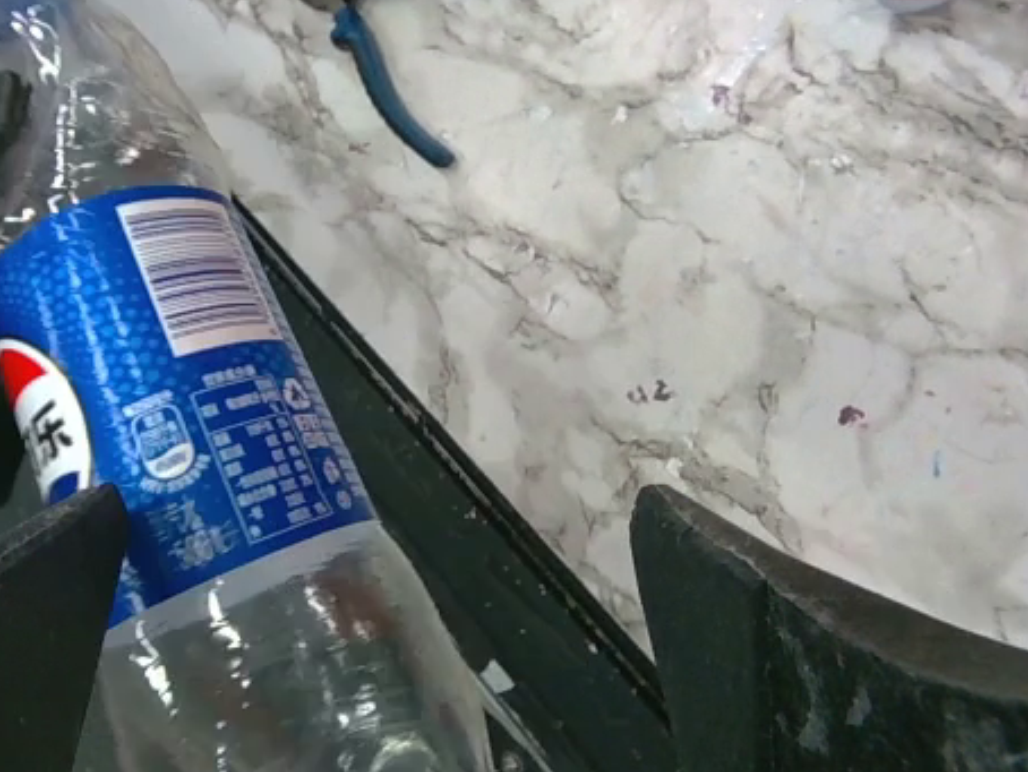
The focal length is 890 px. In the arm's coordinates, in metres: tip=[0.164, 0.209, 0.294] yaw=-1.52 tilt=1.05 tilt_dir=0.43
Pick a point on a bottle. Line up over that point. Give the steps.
Bottle: at (290, 693)
Where the gripper would land: (746, 459)
Error right in the picture ~ -0.016 m
Error up in the picture ~ -0.034 m
Picture right, in the arm's axes = (cos(yaw), sin(yaw)) = (cos(-1.52), sin(-1.52)) = (0.051, -0.999)
Picture up, in the arm's axes = (-sin(yaw), cos(yaw)) = (0.999, 0.051)
Move = error right * picture right + error up * picture up = -0.016 * (0.051, -0.999) + (-0.034) * (0.999, 0.051) = (-0.035, 0.014) m
Goal = tip + move = (0.164, 0.209) + (-0.035, 0.014) = (0.129, 0.223) m
Distance to move = sqrt((-0.035)**2 + 0.014**2) = 0.038 m
Already lined up (within 0.02 m)? 0.038 >= 0.02, so no
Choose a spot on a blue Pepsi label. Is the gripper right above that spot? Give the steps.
Blue Pepsi label: at (155, 370)
Where the gripper would land: (746, 459)
Error right in the picture ~ -0.039 m
Error up in the picture ~ 0.022 m
Picture right, in the arm's axes = (cos(yaw), sin(yaw)) = (cos(-1.52), sin(-1.52)) = (0.051, -0.999)
Picture up, in the arm's axes = (-sin(yaw), cos(yaw)) = (0.999, 0.051)
Move = error right * picture right + error up * picture up = -0.039 * (0.051, -0.999) + 0.022 * (0.999, 0.051) = (0.020, 0.040) m
Goal = tip + move = (0.164, 0.209) + (0.020, 0.040) = (0.184, 0.249) m
Distance to move = sqrt(0.020**2 + 0.040**2) = 0.045 m
Lined up (within 0.02 m)? 0.045 >= 0.02, so no
